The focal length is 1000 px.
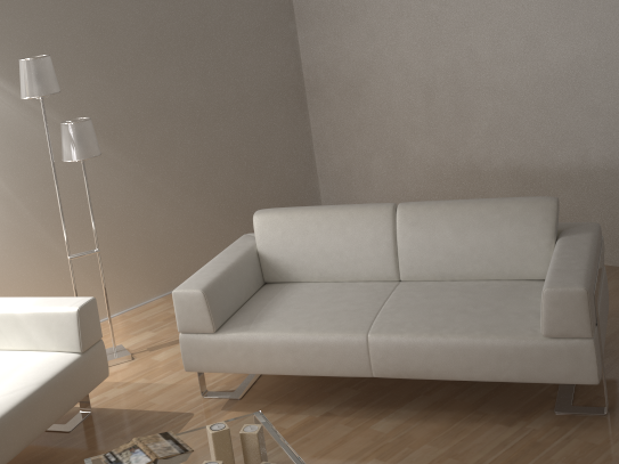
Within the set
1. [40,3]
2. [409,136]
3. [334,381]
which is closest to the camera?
[334,381]

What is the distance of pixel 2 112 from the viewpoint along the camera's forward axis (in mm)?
5380

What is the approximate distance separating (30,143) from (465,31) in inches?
105

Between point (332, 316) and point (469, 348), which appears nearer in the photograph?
point (469, 348)

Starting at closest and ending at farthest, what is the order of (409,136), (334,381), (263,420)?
(263,420) < (334,381) < (409,136)

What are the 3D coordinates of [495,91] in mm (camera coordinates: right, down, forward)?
(1103, -840, 6031)

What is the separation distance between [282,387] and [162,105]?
2.18 meters

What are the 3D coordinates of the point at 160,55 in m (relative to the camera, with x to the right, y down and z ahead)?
(-0.93, -1.10, 6.13)

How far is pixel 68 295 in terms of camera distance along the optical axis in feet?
19.1

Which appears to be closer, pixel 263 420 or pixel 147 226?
pixel 263 420

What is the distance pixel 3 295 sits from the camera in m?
5.51

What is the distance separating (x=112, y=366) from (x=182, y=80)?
1.94m

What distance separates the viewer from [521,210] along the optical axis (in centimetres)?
461

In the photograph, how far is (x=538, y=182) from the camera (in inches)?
237

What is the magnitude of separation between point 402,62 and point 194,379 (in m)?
2.57

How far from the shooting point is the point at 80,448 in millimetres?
4440

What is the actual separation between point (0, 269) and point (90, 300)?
3.91 ft

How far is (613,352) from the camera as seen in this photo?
15.6 ft

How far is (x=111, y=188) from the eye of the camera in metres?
5.96

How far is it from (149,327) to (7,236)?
0.97 metres

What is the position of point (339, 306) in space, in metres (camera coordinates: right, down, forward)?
(0.13, 0.32, 4.58)

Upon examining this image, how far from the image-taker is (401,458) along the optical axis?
4051 mm
